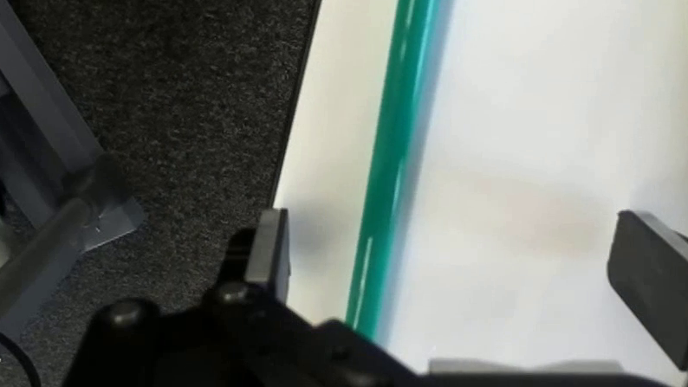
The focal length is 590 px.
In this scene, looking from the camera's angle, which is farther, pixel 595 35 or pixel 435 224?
pixel 435 224

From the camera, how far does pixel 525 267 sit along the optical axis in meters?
0.165

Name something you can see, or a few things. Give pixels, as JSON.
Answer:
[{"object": "hanger", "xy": [395, 132]}]

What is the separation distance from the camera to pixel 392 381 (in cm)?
8.7

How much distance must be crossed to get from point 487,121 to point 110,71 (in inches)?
33.33

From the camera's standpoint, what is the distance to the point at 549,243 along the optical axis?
16.1 cm

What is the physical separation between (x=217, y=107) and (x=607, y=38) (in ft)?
2.681

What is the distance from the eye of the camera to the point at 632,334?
17.5cm

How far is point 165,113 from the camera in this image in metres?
0.910

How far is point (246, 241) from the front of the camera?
0.141 metres

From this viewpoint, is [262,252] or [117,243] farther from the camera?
[117,243]

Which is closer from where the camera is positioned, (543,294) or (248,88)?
(543,294)

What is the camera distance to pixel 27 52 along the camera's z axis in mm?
808

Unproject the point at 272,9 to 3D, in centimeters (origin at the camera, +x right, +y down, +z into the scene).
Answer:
(-10.4, -26.8, 84.1)

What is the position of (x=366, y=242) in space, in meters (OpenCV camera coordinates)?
(0.006, 0.013, 0.156)

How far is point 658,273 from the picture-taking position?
0.139 m

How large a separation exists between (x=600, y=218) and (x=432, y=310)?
51mm

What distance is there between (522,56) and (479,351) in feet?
0.285
